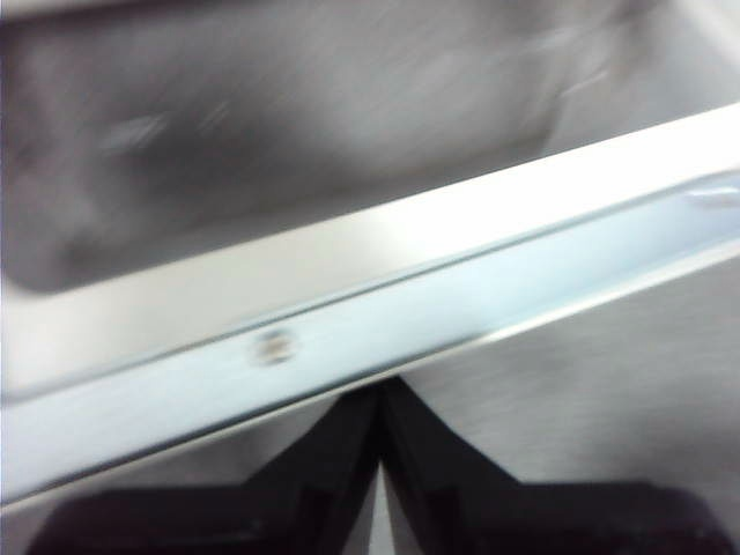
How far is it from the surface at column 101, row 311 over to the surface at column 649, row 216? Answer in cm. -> Just about 12.4 cm.
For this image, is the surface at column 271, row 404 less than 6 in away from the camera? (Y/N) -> Y
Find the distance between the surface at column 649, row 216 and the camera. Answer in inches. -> 5.0 in, roughly.
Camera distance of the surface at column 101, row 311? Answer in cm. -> Roughly 10.5 cm from the viewpoint.
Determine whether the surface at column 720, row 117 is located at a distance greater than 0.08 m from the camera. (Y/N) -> Y
